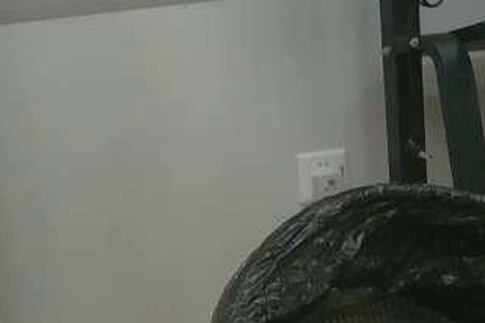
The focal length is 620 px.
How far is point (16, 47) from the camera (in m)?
0.946
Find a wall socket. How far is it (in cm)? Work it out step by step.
Location: (319, 168)
Opposite edges: (298, 178), (345, 174)
Apparent span = sqrt((345 - 298)^2 + (178 - 174)^2) = 47 px
Physical span ≈ 7.8 cm
Depth = focal length * physical span / apparent span = 620 * 7.8 / 47 = 102.9 cm
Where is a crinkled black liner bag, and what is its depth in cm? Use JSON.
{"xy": [444, 306], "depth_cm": 28.2}
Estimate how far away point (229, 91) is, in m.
0.993
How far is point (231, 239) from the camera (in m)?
1.039
